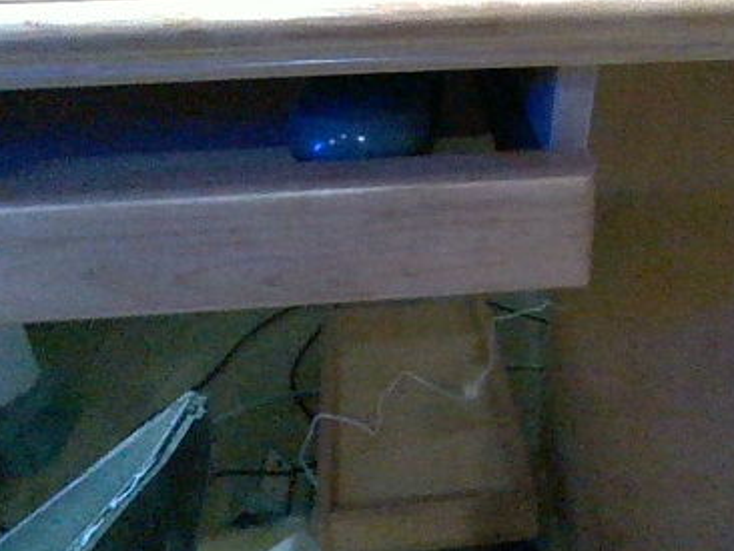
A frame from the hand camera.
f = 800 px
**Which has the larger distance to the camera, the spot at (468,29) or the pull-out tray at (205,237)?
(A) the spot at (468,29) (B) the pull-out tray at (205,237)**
(B)

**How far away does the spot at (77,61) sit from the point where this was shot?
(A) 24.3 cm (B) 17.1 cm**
(A)

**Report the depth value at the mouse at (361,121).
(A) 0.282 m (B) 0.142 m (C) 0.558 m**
(A)

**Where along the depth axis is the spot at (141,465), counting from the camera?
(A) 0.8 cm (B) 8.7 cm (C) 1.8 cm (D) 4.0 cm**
(B)

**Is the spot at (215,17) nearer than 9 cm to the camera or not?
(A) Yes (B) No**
(B)

